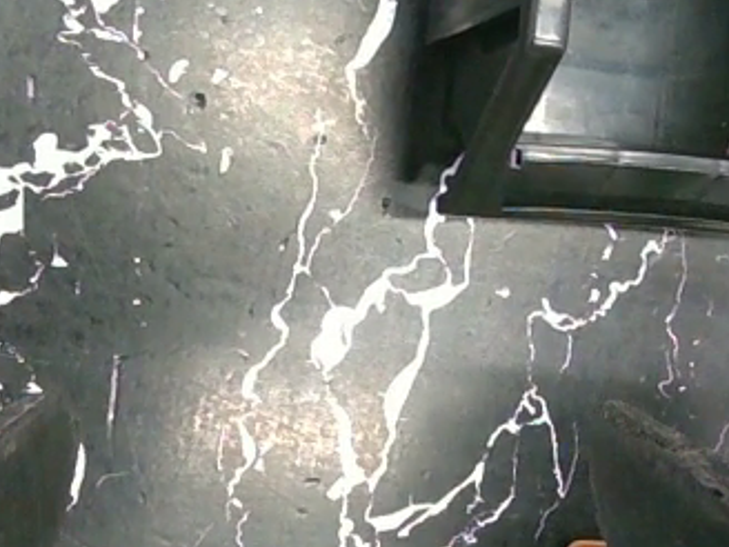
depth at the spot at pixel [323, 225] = 267 millimetres
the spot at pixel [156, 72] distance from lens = 251 millimetres
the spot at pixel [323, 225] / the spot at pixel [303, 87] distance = 41 millimetres
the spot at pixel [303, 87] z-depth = 261 millimetres
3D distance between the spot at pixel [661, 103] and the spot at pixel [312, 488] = 168 millimetres
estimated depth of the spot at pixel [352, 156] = 267 millimetres
